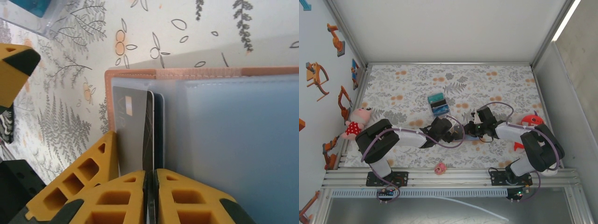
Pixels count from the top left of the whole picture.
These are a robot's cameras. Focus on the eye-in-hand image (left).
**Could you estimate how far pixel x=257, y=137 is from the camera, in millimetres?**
68 mm

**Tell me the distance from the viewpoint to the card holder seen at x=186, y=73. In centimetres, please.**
9.2 cm

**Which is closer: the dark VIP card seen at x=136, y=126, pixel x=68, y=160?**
The dark VIP card seen at x=136, y=126

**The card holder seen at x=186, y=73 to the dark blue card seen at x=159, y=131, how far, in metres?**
0.034 m

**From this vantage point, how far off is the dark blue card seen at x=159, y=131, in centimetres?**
10.1 cm

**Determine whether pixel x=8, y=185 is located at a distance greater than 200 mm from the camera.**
No

